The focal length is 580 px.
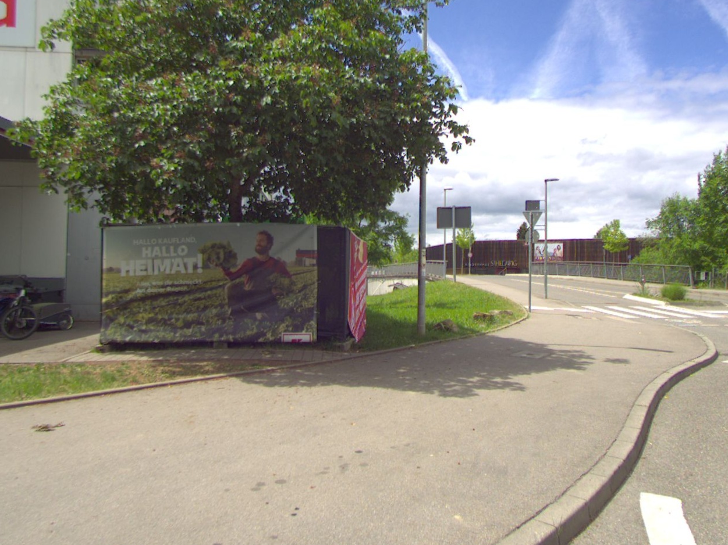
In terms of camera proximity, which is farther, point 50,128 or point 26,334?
point 26,334

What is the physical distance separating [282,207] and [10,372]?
627 centimetres

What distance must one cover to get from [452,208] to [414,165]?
22601 millimetres

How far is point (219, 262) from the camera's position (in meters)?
9.45

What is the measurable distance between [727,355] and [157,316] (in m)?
10.3

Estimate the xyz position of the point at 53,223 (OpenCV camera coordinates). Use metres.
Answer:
(-8.36, -1.27, 15.40)

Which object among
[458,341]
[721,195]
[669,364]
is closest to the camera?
[669,364]

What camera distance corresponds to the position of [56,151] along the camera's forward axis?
28.2 feet

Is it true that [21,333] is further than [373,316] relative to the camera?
No

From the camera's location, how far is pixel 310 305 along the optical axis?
963cm

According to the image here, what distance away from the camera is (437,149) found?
10387 mm

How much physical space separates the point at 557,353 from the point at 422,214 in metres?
3.59

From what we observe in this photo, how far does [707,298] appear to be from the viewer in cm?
2428

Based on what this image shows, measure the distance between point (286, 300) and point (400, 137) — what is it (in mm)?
3189

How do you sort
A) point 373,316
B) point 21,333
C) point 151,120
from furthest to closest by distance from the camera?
point 373,316
point 21,333
point 151,120

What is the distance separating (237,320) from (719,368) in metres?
7.72

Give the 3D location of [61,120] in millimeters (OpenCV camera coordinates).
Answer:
(-4834, -2341, 9113)

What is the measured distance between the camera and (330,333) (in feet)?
31.6

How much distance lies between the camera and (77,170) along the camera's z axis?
827 cm

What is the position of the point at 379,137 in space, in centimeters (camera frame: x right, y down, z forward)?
(22, -183, 814)

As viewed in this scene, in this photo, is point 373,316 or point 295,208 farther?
point 373,316

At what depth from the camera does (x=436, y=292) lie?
94.3ft

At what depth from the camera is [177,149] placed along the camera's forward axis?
7.03 metres
